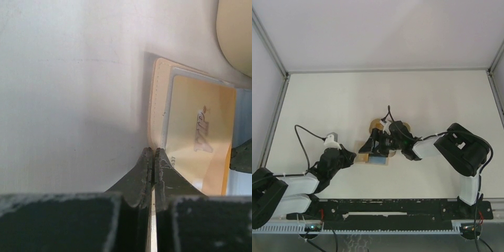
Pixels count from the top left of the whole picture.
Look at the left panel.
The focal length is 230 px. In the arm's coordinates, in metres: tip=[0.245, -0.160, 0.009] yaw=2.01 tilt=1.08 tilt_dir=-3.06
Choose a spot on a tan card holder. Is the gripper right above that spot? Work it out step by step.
Tan card holder: at (159, 100)
Where the gripper would land: (148, 153)
Error right in the image ≈ 0.004 m
Error up in the image ≈ 0.036 m
Image right, in the arm's axes = (cos(yaw), sin(yaw)) = (cos(2.01), sin(2.01)) = (-0.425, 0.905)
Image up, in the arm's axes = (-sin(yaw), cos(yaw)) = (-0.905, -0.425)
Move = error right × image right + error up × image up = 0.004 × (-0.425, 0.905) + 0.036 × (-0.905, -0.425) = (-0.034, -0.012) m
Goal = tip + move = (0.245, -0.160) + (-0.034, -0.012) = (0.211, -0.172) m
Length of the move = √((-0.034)² + (-0.012)²) = 0.036 m
Lined up (within 0.02 m)? 0.036 ≥ 0.02, so no
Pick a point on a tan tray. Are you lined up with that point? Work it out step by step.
Tan tray: at (247, 63)
Where the gripper would land: (148, 153)
Error right in the image ≈ 0.089 m
Error up in the image ≈ 0.076 m
Image right, in the arm's axes = (cos(yaw), sin(yaw)) = (cos(2.01), sin(2.01)) = (-0.425, 0.905)
Image up, in the arm's axes = (-sin(yaw), cos(yaw)) = (-0.905, -0.425)
Move = error right × image right + error up × image up = 0.089 × (-0.425, 0.905) + 0.076 × (-0.905, -0.425) = (-0.107, 0.048) m
Goal = tip + move = (0.245, -0.160) + (-0.107, 0.048) = (0.138, -0.112) m
Length of the move = √((-0.107)² + 0.048²) = 0.117 m
Lined up (within 0.02 m)? 0.117 ≥ 0.02, so no
